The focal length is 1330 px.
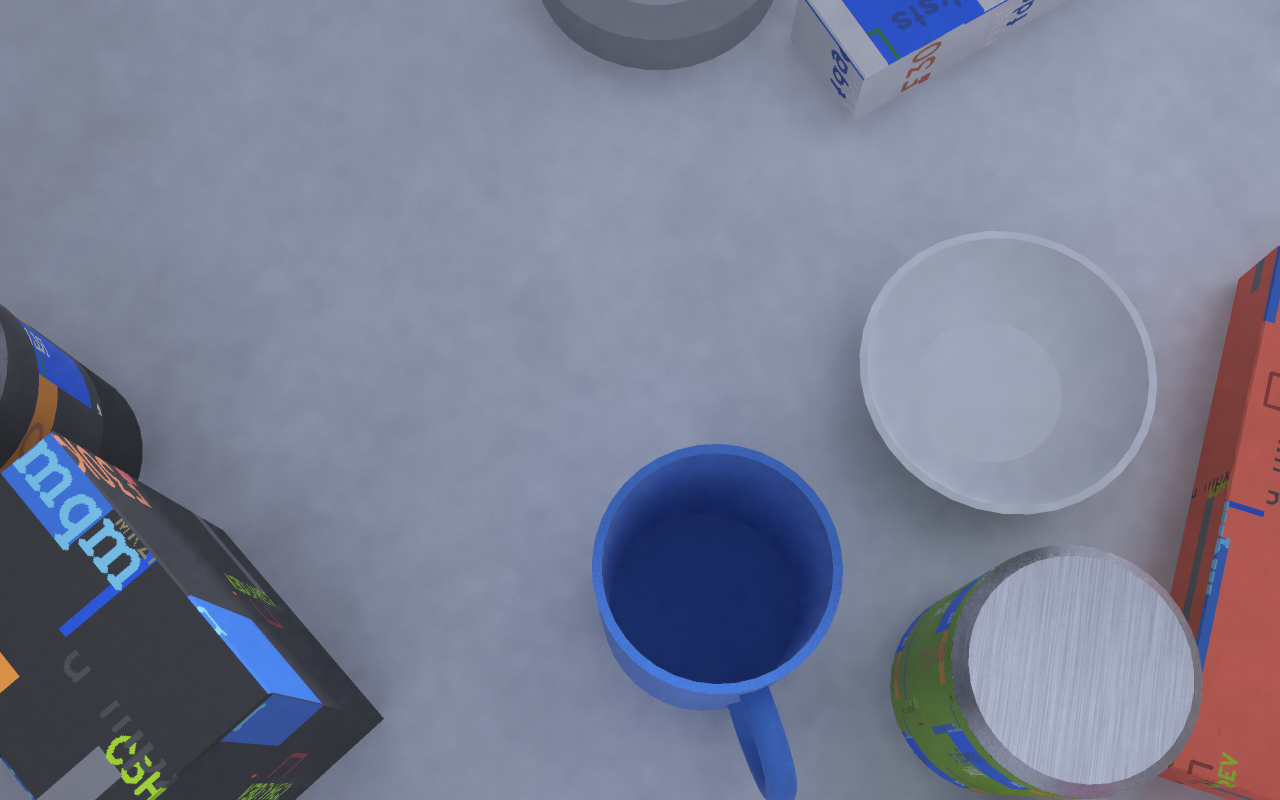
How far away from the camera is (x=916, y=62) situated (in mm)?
539

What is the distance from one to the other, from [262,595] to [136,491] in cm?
7.6

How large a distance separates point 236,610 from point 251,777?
0.052m

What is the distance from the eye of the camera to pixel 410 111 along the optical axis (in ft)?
1.841

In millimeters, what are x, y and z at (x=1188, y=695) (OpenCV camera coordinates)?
(160, 86, 387)

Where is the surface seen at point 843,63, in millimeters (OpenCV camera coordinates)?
(82, -135, 533)

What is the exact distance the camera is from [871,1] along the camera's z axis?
53.2cm

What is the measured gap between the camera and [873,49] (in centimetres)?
52.6

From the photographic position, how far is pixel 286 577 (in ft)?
1.665

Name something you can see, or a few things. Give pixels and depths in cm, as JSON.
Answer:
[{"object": "bowl", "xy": [1008, 372], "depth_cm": 52.5}]

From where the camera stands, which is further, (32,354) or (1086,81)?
(1086,81)

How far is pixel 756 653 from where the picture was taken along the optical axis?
49.5cm

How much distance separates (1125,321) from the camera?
0.503 meters

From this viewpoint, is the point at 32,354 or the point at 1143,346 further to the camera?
the point at 1143,346

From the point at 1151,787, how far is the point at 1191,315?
0.186 metres

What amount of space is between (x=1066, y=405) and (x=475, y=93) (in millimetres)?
275

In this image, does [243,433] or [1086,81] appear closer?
[243,433]

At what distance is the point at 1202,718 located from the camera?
17.98 inches
